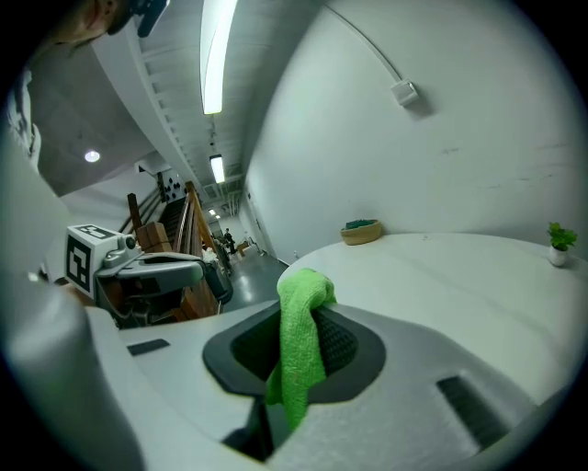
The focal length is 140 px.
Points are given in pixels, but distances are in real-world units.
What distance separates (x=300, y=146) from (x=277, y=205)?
105.7cm

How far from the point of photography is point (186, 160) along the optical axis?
2.01 metres

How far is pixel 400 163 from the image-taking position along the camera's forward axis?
48.9 centimetres

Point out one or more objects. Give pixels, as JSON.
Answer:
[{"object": "cloth", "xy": [299, 360]}]

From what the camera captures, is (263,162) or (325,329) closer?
(325,329)

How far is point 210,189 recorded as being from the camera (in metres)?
3.55

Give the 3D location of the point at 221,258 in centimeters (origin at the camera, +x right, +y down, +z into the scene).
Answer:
(-181.8, 64.8, 316.0)

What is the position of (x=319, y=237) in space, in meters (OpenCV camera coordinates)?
(0.236, 0.057, 1.337)

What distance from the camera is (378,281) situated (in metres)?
0.37

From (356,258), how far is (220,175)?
3.10 metres

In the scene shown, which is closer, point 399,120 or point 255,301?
point 399,120

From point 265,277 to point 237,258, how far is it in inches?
86.73

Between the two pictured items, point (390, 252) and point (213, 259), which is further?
point (213, 259)

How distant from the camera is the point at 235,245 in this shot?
14.702 ft

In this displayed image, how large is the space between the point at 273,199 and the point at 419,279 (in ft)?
6.66

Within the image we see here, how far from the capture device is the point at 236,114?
1557 millimetres

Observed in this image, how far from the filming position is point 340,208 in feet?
3.10

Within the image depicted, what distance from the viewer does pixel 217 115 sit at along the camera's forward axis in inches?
55.23
